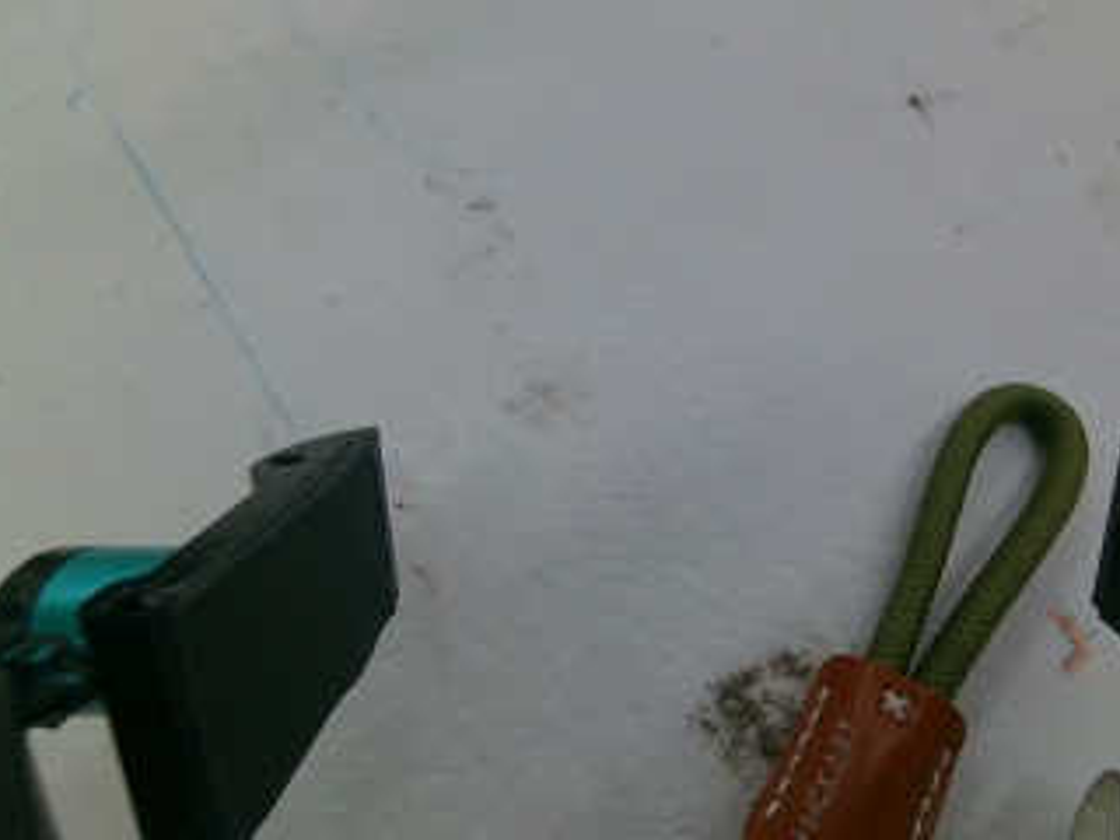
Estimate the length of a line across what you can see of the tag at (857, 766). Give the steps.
Real size: about 2.3 cm
Edge pixels: (788, 743), (944, 795)
Size in the image = sqrt((944 - 788)^2 + (795 - 743)^2) = 164 px
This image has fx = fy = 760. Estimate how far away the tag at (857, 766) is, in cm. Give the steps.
Depth = focal length * real size / size in the image = 760 * 2.3 / 164 = 10.7 cm
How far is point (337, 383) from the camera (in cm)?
15.5
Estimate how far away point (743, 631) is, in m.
0.132
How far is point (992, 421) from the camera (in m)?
0.146
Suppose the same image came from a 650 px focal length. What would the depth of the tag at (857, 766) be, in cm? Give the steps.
Depth = focal length * real size / size in the image = 650 * 2.3 / 164 = 9.1 cm
